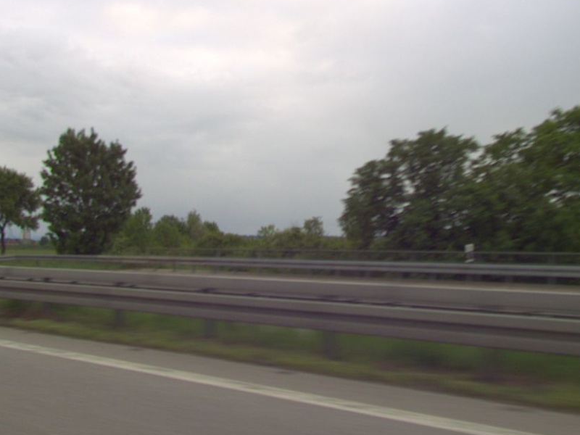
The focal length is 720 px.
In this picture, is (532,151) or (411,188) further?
(532,151)

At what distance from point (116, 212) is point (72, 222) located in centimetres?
300

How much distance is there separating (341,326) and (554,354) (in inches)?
89.5

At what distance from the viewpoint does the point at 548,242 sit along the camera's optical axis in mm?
32206

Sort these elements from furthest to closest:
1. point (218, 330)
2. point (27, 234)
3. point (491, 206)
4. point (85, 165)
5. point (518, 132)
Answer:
point (27, 234) > point (85, 165) > point (518, 132) > point (491, 206) > point (218, 330)

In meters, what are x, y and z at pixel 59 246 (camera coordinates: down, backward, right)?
(1.93, -48.49, -15.68)

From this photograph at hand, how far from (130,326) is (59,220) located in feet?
135

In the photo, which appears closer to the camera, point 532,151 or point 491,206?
point 491,206

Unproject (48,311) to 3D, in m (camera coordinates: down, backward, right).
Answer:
(1.56, -12.24, -4.13)

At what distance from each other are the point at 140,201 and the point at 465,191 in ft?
90.8

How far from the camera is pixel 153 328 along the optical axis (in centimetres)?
1104

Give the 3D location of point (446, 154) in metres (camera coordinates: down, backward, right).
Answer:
(-2.80, -33.05, 7.05)

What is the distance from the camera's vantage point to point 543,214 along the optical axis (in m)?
32.3

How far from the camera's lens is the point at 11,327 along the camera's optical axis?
11.4 meters

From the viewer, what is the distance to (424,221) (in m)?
31.4

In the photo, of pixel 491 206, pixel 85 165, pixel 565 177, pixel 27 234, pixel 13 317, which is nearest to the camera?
pixel 13 317

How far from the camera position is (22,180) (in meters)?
56.0

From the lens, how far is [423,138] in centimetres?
3343

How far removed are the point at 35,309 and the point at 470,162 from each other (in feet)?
80.4

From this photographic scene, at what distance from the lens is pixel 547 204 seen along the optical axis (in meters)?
35.8

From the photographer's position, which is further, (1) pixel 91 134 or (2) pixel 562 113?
(1) pixel 91 134

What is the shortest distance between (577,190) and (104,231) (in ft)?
99.6

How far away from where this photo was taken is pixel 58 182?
48476 mm
